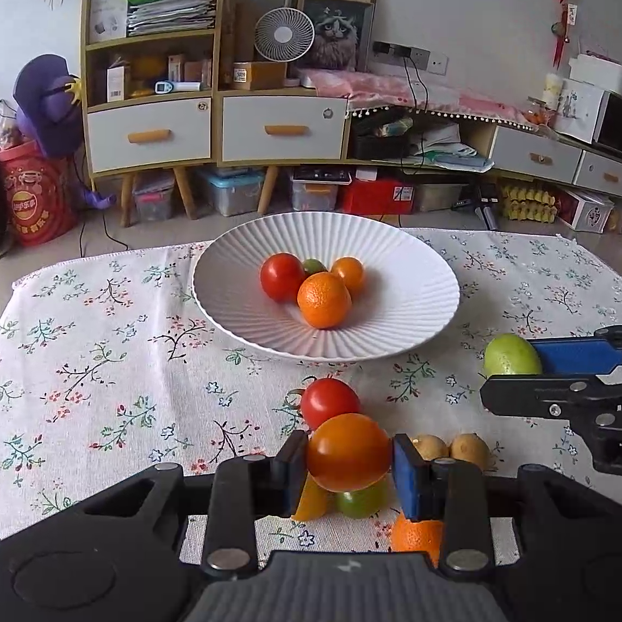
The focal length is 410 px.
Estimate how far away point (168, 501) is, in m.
0.078
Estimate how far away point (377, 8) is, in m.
1.012
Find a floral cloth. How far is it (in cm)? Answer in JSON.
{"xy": [89, 357], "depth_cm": 26.2}
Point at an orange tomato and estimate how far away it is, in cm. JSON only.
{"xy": [349, 453], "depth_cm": 13.3}
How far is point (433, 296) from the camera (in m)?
0.308
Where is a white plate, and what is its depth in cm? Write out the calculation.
Location: (416, 281)
Opposite edges: (188, 281), (459, 293)
Apparent size = sqrt((459 - 188)**2 + (293 - 281)**2) = 271 px
Physical size ~ 20.2 cm
Distance = focal length * physical size / apparent size = 410 * 20.2 / 271 = 30.6 cm
